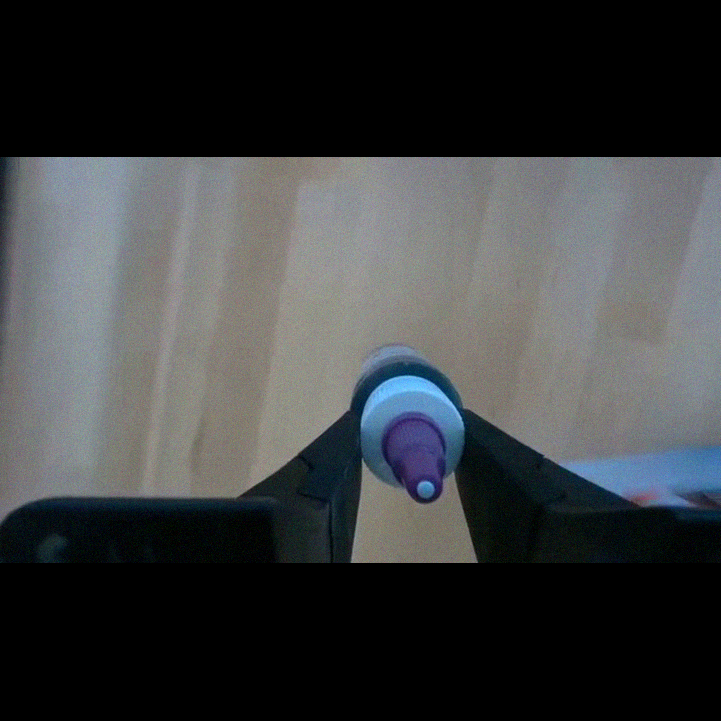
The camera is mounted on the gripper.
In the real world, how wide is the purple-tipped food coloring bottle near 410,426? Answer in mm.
Approx. 36 millimetres.
